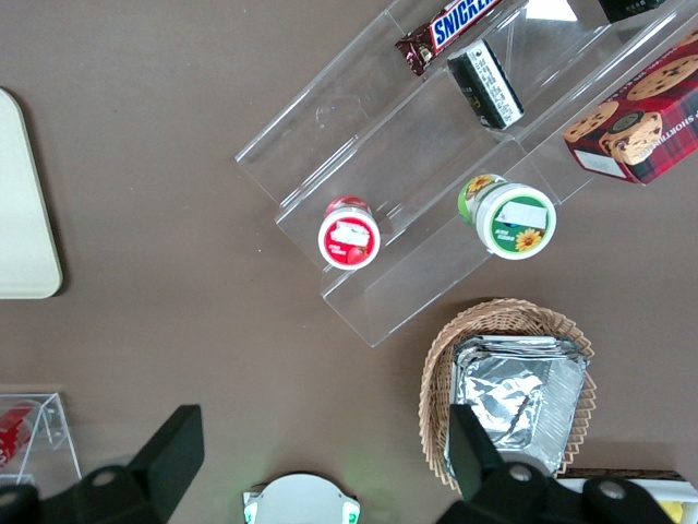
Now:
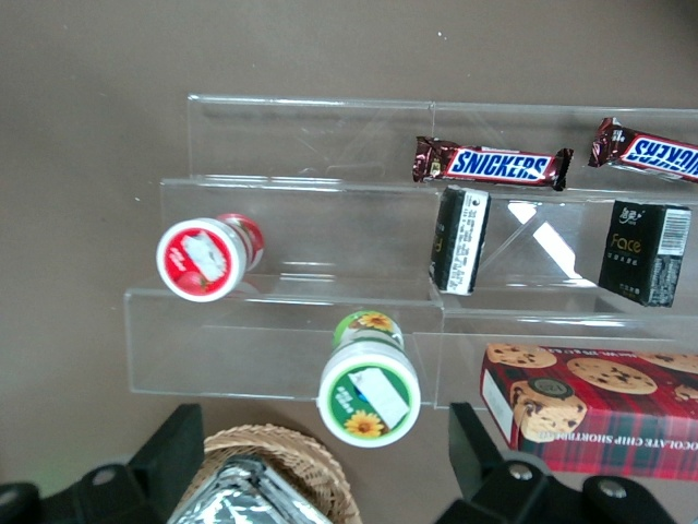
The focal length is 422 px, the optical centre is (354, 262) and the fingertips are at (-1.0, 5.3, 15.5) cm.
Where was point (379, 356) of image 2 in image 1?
[503, 195]
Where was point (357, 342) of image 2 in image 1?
[482, 201]
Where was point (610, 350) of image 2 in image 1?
[654, 61]
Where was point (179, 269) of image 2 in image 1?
[342, 254]
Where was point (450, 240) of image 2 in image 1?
[482, 92]
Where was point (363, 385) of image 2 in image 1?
[509, 218]
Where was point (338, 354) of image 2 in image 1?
[478, 216]
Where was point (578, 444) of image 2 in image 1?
[672, 139]
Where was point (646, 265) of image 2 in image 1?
out of view
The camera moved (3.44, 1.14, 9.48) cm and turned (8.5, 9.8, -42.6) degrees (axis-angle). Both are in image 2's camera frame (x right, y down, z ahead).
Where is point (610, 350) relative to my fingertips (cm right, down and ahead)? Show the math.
Same point in image 1: (654, 61)
Lens distortion: small, but the point shifts too little to triangulate reliably
Depth by eye ~ 29.4 cm
Right of the camera ~ 18.1 cm
Down from the camera ~ 6.2 cm
Offset = (right, down, depth) - fingertips = (18.1, 6.2, 29.4) - (-1.0, 5.3, 15.5) = (19.1, 0.9, 13.9) cm
Between the fingers? no
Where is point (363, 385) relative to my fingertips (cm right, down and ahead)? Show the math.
Same point in image 1: (509, 218)
Lens distortion: small
With the camera's turn undone = (509, 218) rotated by (-8.5, -9.8, 42.6) degrees = (406, 363)
Parallax in x = 406 - 363 = 43 px
Pixels from centre = 406 - 354 = 52 px
Depth = (focal length * move right - pixels from centre * move ahead) / parallax = (422 * 3.44 - 52 * 9.48) / 43 = (1451.68 - 492.96) / 43 = 958.72 / 43 = 22.3 cm
Right of the camera = (x - centre x) * depth / focal length = (363 - 354) * 22.3 / 422 = 0.5 cm
Down from the camera = (y - centre y) * depth / focal length = (385 - 262) * 22.3 / 422 = 6.5 cm
Offset = (right, down, depth) - fingertips = (0.5, 6.5, 22.3) - (-1.0, 5.3, 15.5) = (1.5, 1.2, 6.8) cm
Between the fingers? no
